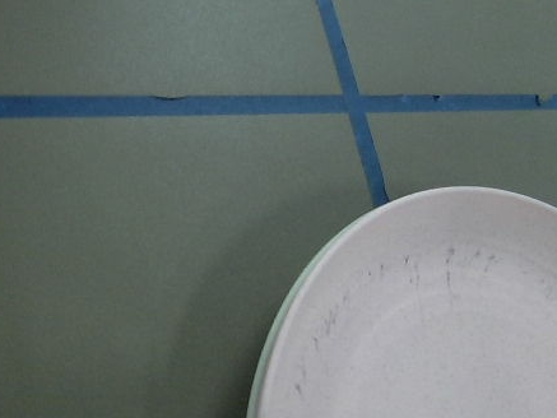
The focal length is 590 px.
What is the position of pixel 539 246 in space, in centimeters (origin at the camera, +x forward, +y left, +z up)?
(27.6, -11.6, -1.6)

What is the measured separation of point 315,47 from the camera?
29.7 centimetres

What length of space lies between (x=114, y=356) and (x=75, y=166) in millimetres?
75

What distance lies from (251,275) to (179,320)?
0.116 feet

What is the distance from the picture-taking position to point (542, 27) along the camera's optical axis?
1.204ft

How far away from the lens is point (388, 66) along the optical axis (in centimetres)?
31.1

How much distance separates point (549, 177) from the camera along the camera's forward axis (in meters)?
0.326

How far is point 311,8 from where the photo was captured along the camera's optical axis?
0.305 meters

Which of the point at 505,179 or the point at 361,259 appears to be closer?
the point at 361,259

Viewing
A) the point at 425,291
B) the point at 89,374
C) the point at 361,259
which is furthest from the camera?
the point at 425,291

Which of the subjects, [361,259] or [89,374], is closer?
[89,374]

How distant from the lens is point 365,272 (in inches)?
9.38

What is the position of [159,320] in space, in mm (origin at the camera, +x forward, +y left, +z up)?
(224, 45, -42)

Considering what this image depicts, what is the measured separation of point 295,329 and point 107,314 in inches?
2.72

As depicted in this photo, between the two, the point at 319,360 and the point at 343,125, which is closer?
the point at 319,360

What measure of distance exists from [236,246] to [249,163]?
38mm

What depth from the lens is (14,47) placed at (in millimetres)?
240

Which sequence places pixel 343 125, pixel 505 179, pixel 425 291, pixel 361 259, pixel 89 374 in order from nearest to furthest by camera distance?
pixel 89 374
pixel 361 259
pixel 425 291
pixel 343 125
pixel 505 179

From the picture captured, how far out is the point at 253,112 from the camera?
27.0cm

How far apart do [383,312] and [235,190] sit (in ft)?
0.257

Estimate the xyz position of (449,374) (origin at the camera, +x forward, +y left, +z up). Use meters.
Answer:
(0.251, -0.069, -0.067)

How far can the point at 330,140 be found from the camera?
11.06 inches

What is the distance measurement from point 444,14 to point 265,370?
0.773 feet
